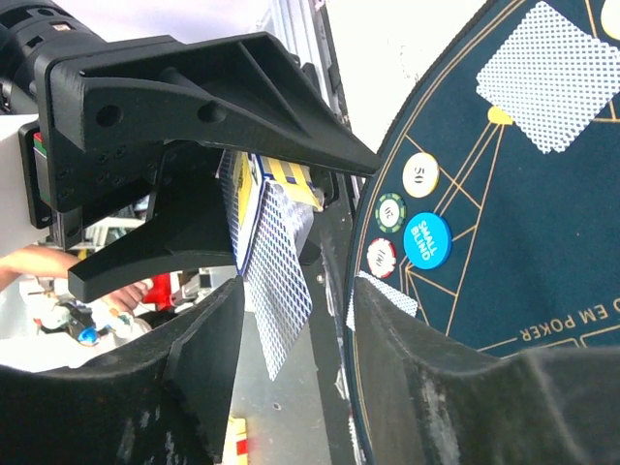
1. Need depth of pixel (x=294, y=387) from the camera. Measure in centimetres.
Roughly 54 centimetres
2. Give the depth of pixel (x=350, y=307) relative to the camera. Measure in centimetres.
Roughly 43 centimetres
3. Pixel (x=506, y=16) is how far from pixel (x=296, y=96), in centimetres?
Roughly 21 centimetres
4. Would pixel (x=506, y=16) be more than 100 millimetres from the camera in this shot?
Yes
